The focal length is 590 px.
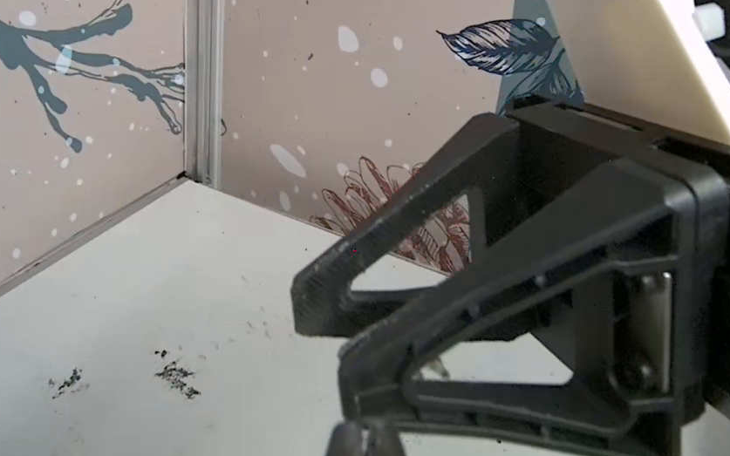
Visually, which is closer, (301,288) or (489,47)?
(301,288)

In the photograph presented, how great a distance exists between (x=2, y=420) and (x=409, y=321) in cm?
49.9

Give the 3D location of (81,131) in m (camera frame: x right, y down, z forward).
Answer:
(-0.342, -0.113, 0.700)

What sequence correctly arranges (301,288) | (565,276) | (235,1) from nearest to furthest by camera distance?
(565,276) → (301,288) → (235,1)

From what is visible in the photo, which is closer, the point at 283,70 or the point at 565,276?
the point at 565,276

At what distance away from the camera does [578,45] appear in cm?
16.1

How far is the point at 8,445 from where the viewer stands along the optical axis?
0.494m

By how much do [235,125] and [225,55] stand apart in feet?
0.326

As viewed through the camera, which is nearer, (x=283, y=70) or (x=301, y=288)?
(x=301, y=288)

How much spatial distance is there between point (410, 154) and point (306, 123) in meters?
0.156

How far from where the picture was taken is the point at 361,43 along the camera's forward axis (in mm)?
718

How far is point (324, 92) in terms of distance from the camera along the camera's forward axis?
77.4cm

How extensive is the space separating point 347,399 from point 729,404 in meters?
0.086

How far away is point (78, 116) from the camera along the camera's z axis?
68.6 cm

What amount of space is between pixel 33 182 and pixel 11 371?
209mm

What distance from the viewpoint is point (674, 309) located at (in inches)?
5.23

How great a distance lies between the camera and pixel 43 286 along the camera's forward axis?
64.0 cm

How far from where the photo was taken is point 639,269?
0.129 m

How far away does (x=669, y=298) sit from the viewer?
0.434ft

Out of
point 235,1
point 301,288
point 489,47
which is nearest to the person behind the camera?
point 301,288

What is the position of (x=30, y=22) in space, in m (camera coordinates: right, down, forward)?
(-0.351, -0.203, 0.587)

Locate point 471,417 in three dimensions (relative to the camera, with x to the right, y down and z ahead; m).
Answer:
(0.024, 0.038, 0.145)

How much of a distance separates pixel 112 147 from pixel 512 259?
0.724m
